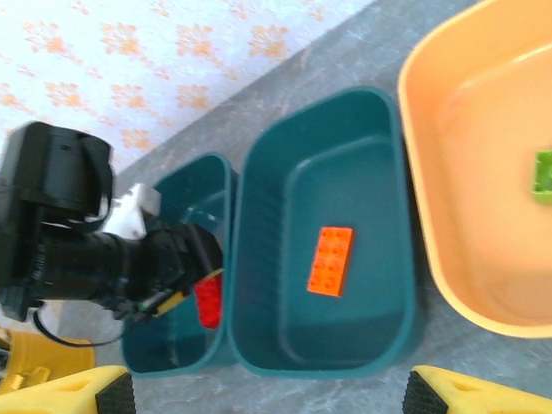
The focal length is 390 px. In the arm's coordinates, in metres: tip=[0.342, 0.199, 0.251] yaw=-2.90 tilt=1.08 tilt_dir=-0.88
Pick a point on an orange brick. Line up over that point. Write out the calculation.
Orange brick: at (328, 265)
Where the gripper would land: (494, 413)
Error right in the image ≈ -0.106 m
Error up in the image ≈ 0.127 m
Image right, in the arm's axes = (cos(yaw), sin(yaw)) = (cos(-2.90), sin(-2.90)) = (-0.971, -0.239)
Image up, in the arm's axes = (-sin(yaw), cos(yaw)) = (0.239, -0.971)
Move = error right × image right + error up × image up = -0.106 × (-0.971, -0.239) + 0.127 × (0.239, -0.971) = (0.133, -0.098) m
Target = tip + move = (0.342, 0.199) + (0.133, -0.098) = (0.475, 0.101) m
Distance to move = √(0.133² + (-0.098)²) = 0.165 m
Already lined up (within 0.02 m)? 0.165 ≥ 0.02, so no
